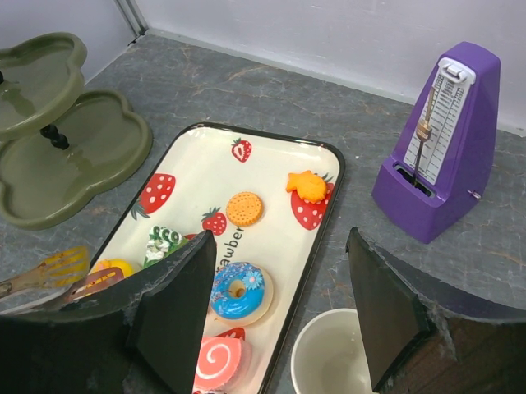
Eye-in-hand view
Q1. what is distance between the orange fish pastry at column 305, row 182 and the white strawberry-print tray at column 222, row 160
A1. The distance is about 5.5 inches.

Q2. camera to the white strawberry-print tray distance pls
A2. The depth is 20.4 inches.

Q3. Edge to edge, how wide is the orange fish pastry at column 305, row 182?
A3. 1.4 inches wide.

